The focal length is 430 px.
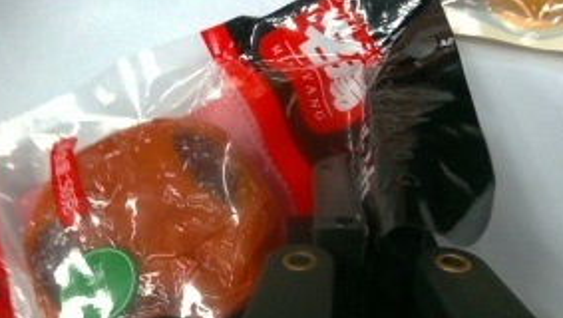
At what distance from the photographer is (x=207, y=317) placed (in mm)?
90

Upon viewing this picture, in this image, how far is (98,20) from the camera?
172 millimetres

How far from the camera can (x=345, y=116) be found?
0.095 meters

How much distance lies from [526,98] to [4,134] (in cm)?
15.2

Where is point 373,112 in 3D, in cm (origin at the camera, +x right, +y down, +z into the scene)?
(1.9, -1.0, 9.1)

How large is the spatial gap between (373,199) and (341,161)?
0.043 ft

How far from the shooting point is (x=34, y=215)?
0.110m

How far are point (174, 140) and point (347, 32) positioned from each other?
2.00 inches

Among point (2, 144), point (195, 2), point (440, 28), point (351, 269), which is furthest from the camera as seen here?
point (195, 2)

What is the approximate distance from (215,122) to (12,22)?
12.4cm

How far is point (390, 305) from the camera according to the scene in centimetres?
7.8

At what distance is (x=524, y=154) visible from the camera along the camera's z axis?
111 millimetres

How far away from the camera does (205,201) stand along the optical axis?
10.1 centimetres

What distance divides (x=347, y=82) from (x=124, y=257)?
63 mm

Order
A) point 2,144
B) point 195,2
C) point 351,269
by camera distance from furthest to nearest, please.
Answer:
1. point 195,2
2. point 2,144
3. point 351,269

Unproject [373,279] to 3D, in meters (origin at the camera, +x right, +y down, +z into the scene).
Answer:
(0.017, 0.022, 0.079)

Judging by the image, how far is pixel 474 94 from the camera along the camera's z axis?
0.401 feet

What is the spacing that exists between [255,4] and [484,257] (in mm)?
113

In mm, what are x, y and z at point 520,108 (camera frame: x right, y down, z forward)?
(67, -14, 117)

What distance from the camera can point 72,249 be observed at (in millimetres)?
101

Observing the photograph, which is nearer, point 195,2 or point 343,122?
point 343,122

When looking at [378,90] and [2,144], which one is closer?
[378,90]

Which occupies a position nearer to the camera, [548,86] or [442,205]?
[442,205]
